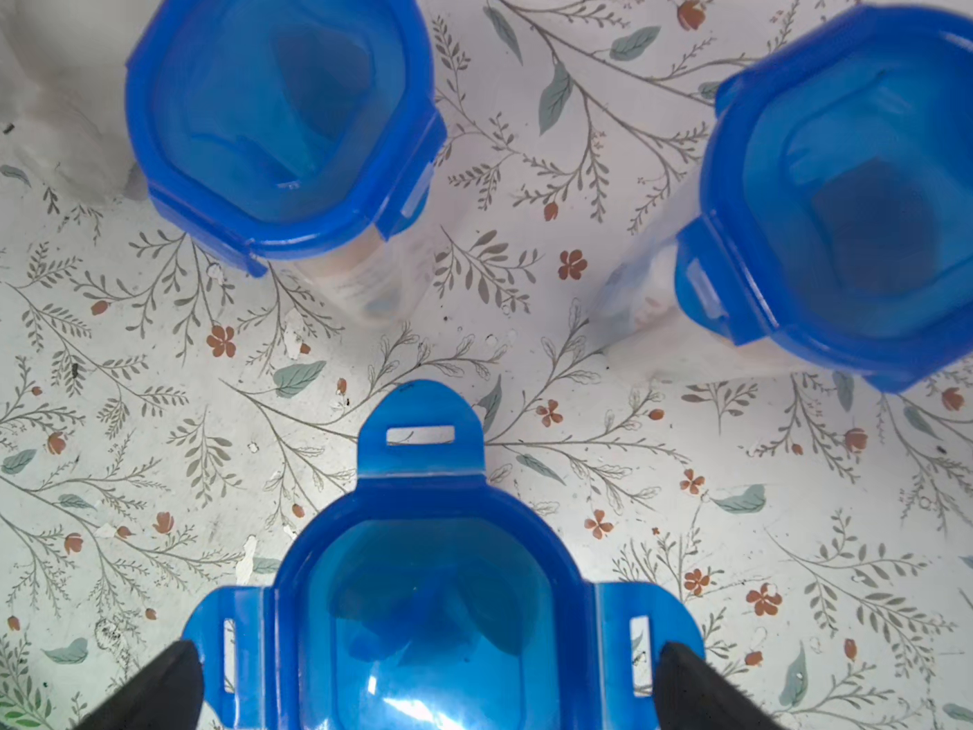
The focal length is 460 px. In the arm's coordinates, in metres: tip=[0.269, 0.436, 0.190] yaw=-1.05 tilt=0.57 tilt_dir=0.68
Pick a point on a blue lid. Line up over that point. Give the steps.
Blue lid: pixel (437, 653)
Going straight down, the gripper lands at: (440, 634)
Error right in the image ≈ -0.001 m
Error up in the image ≈ -0.005 m
Image right, in the arm's axes = (cos(yaw), sin(yaw)) = (cos(-1.05), sin(-1.05)) = (0.498, -0.867)
Image up, in the arm's axes = (-sin(yaw), cos(yaw)) = (0.867, 0.498)
Move = error right × image right + error up × image up = -0.001 × (0.498, -0.867) + (-0.005) × (0.867, 0.498) = (-0.005, -0.002) m
Target = tip + move = (0.269, 0.436) + (-0.005, -0.002) = (0.264, 0.434) m
Distance to move = √((-0.005)² + (-0.002)²) = 0.005 m
Lined up before the move (within 0.02 m)? 0.005 < 0.02, so yes
